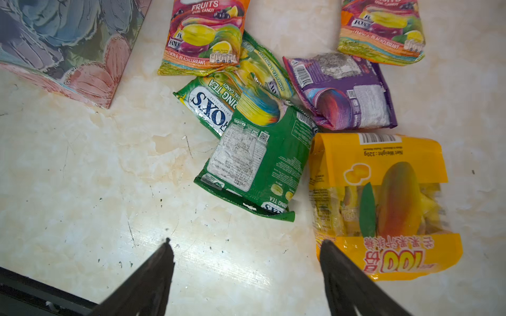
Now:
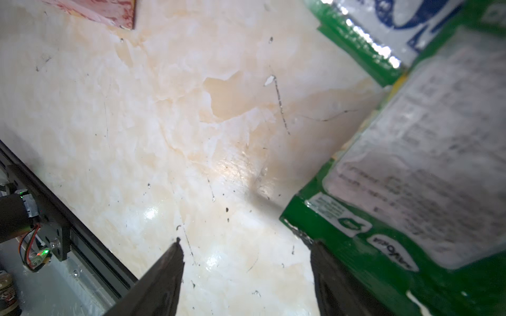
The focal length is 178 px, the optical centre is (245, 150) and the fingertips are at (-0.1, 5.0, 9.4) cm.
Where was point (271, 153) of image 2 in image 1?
[185, 166]
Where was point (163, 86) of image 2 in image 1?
[125, 138]
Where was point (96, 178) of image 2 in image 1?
[35, 207]
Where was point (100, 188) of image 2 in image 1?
[37, 215]
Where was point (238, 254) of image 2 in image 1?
[167, 224]
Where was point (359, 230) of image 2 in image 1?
[221, 187]
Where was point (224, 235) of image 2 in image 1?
[158, 216]
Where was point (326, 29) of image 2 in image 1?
[201, 122]
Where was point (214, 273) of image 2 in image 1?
[149, 246]
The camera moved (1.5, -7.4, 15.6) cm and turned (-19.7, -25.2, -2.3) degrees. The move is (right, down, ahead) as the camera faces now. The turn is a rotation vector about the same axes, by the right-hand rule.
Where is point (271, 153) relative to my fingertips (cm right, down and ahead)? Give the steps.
Same point in image 1: (185, 166)
Lens distortion: small
Without the rotation = (185, 166) rotated by (19.7, 25.2, 2.3) degrees = (266, 103)
Disparity in y = 103 - 153 = -50 px
Pixels from centre = 103 - 150 = -47 px
Depth = (focal length * move down - pixels from centre * move ahead) / disparity = (178 * (-7.4) - (-47) * 15.6) / (-50) = (-1317.2 - (-733.2)) / (-50) = -584 / (-50) = 11.7 cm
Right of the camera = (x - centre x) * depth / focal length = (271 - 245) * 11.7 / 178 = 1.7 cm
Down from the camera = (y - centre y) * depth / focal length = (153 - 150) * 11.7 / 178 = 0.2 cm
Offset = (right, down, depth) - fingertips = (1.7, 0.2, 11.7) - (-0.1, 5.0, 9.4) = (1.8, -4.8, 2.3) cm
Between the fingers? no
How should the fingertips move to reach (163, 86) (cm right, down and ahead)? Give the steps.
Same point in image 1: (125, 138)
Lens distortion: small
Without the rotation = (125, 138) rotated by (19.7, 25.2, 2.3) degrees = (215, 76)
Disparity in x = 215 - 163 = 52 px
Pixels from centre = 215 - 245 = -30 px
Depth = (focal length * move right - pixels from centre * move ahead) / disparity = (178 * 1.5 - (-30) * 15.6) / 52 = (267 - (-468)) / 52 = 735 / 52 = 14.1 cm
Right of the camera ≈ -6.6 cm
Down from the camera ≈ -4.7 cm
Offset = (right, down, depth) - fingertips = (-6.6, -4.7, 14.1) - (-0.1, 5.0, 9.4) = (-6.5, -9.7, 4.7) cm
Between the fingers? no
